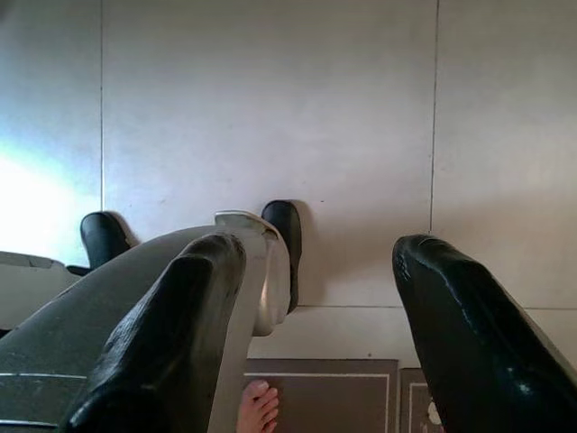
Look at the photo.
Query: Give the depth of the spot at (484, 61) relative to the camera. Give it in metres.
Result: 0.609 metres.
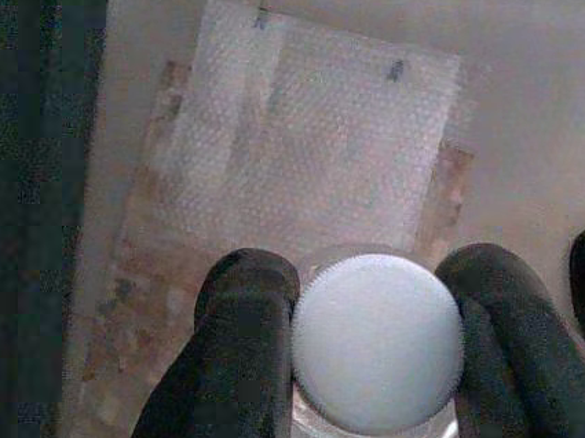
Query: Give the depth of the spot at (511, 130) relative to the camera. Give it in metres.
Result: 0.603 metres.
